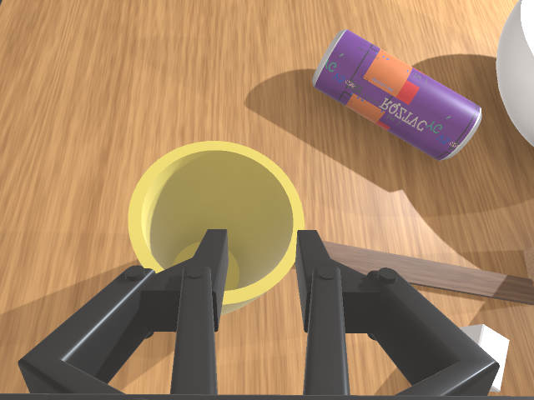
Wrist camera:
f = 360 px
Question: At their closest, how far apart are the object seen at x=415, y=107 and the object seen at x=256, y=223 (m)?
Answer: 0.15 meters

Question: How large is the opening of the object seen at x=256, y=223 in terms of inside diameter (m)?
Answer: 0.06 meters

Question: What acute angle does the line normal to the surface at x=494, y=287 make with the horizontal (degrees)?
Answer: 90 degrees

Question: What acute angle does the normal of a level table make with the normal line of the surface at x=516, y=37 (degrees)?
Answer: 86 degrees

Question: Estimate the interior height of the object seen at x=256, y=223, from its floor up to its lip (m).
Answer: 0.11 meters

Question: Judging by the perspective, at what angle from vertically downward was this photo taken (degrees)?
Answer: 27 degrees

